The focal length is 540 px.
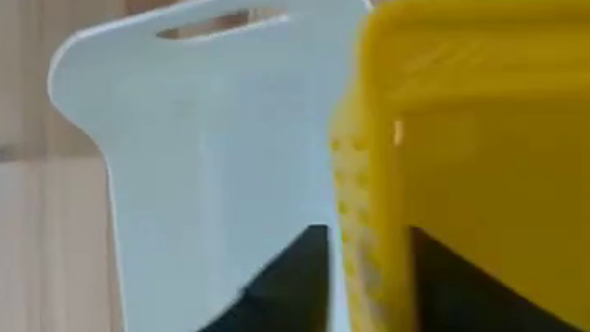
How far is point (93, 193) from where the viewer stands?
0.32 m

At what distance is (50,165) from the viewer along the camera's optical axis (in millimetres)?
333

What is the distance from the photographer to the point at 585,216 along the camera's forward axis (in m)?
0.16

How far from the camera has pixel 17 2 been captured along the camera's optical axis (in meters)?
0.34

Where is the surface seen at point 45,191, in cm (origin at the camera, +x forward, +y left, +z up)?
(33.6, 15.2, -1.6)

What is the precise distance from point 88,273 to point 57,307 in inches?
1.46

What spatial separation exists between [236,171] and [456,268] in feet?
0.52

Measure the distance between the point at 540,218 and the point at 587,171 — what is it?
20mm

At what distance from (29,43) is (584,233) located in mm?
324

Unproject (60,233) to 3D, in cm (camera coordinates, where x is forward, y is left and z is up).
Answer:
(33.1, 14.1, -4.0)

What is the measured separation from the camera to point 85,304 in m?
0.32

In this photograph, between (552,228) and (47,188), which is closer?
(552,228)

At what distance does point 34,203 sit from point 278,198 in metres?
0.19

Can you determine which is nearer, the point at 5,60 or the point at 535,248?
the point at 535,248

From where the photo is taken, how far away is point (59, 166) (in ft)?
1.08

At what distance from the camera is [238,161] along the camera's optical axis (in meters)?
0.23

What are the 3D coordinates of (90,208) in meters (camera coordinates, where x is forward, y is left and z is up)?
(0.318, 0.118, -0.024)

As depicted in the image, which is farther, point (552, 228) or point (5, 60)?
point (5, 60)

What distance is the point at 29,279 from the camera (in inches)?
13.64

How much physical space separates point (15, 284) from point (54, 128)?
10.7 cm

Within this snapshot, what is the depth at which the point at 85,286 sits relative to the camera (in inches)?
12.69
